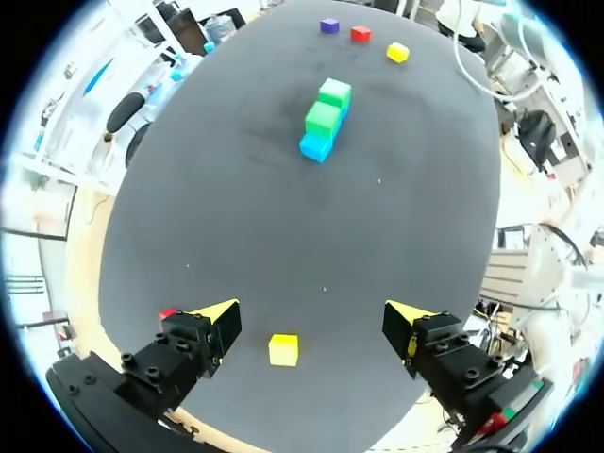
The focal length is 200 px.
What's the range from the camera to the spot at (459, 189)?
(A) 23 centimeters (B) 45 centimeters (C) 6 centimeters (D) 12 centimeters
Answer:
A
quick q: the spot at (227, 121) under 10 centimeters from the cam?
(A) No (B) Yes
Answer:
A
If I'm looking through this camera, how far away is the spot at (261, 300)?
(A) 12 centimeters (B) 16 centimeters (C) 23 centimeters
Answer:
C
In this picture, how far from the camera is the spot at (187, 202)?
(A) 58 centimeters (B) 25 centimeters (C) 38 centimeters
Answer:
B
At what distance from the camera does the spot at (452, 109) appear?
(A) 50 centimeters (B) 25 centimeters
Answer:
B
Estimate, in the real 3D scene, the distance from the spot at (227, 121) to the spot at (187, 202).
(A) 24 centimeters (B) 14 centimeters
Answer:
B
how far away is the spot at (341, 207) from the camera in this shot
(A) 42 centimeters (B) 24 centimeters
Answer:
B
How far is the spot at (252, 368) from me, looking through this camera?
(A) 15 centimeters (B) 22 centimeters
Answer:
B
